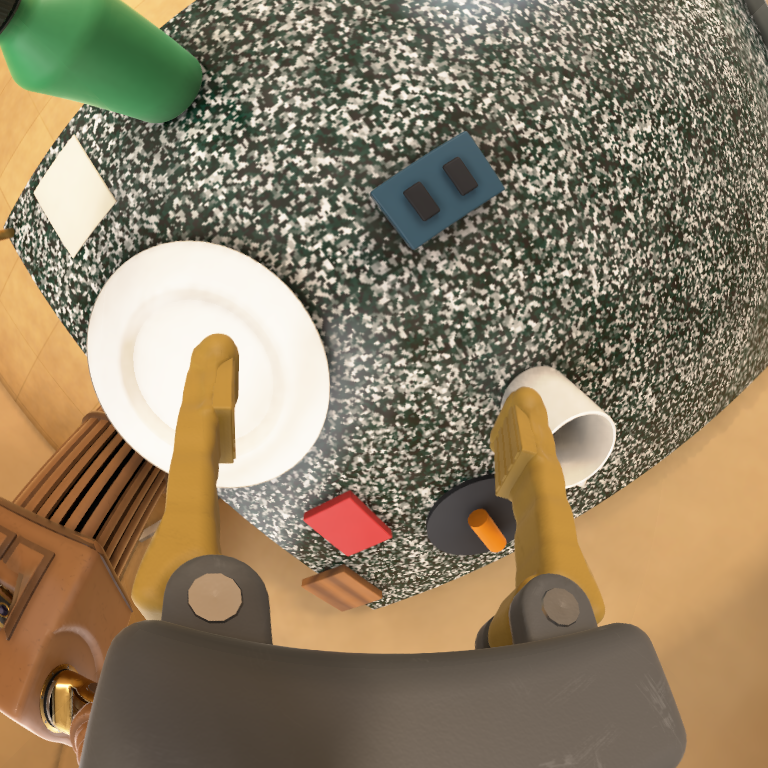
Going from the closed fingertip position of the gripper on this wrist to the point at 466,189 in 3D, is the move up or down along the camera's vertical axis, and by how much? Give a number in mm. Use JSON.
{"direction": "up", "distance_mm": 147}

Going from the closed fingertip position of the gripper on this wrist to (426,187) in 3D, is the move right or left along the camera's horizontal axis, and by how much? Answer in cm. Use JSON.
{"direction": "right", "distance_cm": 3.5}

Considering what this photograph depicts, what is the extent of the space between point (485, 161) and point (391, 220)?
8.7 cm

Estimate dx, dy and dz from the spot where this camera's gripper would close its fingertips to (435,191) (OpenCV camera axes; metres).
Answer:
(0.042, -0.146, 0.105)

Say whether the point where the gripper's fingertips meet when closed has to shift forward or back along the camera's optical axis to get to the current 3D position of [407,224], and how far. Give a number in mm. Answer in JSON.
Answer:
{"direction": "forward", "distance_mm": 116}

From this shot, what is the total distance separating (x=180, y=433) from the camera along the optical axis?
0.080 m

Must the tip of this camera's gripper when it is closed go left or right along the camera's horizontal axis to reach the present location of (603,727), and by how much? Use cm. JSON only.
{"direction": "right", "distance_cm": 3.3}

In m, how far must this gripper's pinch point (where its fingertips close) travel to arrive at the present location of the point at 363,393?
0.208

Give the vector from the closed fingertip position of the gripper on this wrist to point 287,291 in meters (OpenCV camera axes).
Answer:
(-0.074, -0.077, 0.141)

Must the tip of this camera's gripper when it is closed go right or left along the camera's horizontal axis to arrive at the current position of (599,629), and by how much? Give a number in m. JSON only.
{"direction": "right", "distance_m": 0.040}

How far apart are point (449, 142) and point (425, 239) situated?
0.259 feet

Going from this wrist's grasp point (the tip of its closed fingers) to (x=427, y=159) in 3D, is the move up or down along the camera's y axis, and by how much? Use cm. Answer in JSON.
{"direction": "up", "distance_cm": 16.7}

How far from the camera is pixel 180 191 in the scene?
9.58 inches

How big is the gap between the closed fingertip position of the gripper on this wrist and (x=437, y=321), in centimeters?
19.6

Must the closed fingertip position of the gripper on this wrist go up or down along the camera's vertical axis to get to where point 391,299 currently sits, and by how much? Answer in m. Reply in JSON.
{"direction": "up", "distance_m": 0.075}

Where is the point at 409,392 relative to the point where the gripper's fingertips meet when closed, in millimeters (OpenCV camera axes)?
(28, 5, 211)

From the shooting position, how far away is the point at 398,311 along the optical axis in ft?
1.014

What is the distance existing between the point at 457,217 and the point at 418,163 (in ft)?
0.166

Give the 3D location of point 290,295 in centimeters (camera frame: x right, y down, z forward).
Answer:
(-7.5, -7.1, 27.8)

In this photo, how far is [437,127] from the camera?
0.238 m
